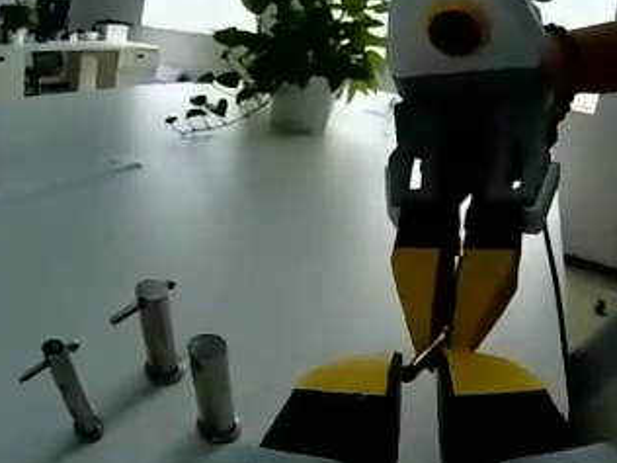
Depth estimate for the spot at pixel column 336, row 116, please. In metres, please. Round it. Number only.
1.13
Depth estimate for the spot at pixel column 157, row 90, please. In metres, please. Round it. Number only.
1.13
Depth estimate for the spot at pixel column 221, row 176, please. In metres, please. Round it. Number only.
0.58
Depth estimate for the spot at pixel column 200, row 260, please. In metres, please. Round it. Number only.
0.38
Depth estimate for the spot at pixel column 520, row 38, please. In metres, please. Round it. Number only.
0.14
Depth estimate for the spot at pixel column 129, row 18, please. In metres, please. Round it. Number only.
3.86
